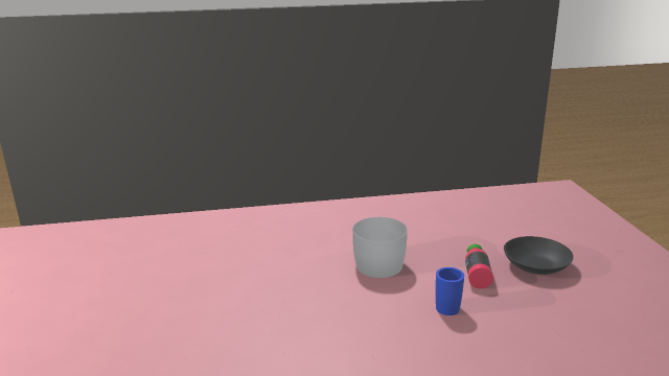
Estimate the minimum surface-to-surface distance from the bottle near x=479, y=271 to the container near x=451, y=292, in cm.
5.6 cm
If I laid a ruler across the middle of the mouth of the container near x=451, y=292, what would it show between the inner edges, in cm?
3.9 cm
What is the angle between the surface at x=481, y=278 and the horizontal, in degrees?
90°
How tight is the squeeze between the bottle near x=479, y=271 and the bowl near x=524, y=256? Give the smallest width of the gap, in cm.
3.4 cm
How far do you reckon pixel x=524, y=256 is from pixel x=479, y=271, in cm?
16.1 cm
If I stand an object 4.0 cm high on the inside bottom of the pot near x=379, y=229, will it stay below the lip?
Yes
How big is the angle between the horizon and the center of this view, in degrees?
23°
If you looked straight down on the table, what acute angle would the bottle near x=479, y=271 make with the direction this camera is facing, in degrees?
6°
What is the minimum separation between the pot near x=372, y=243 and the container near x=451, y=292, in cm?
10.7 cm
